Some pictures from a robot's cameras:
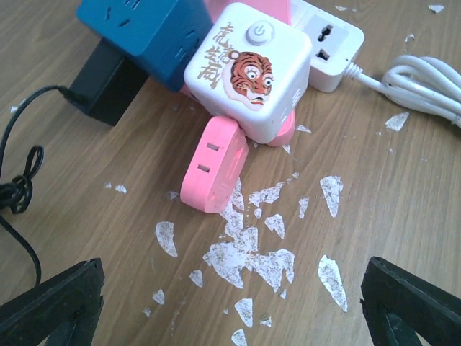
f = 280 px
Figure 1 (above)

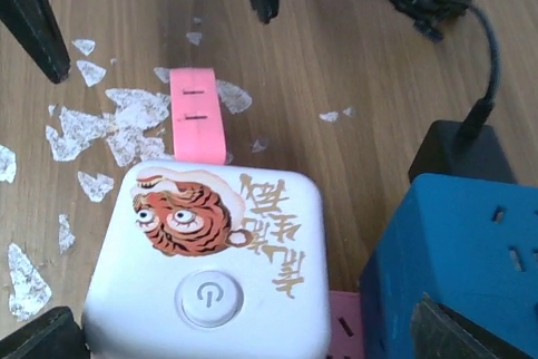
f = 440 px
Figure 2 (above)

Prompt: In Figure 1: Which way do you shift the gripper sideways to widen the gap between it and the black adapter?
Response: Right.

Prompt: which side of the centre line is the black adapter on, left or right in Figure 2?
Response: Right.

